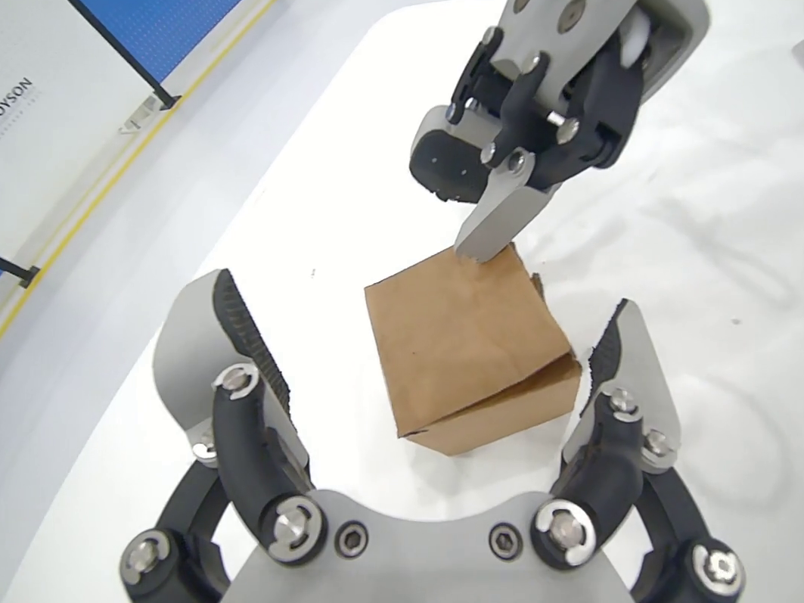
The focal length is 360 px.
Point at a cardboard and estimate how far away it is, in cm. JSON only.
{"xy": [479, 363], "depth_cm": 14.8}
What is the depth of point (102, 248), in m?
1.82
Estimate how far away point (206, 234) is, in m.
1.58
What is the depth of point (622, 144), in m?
0.12
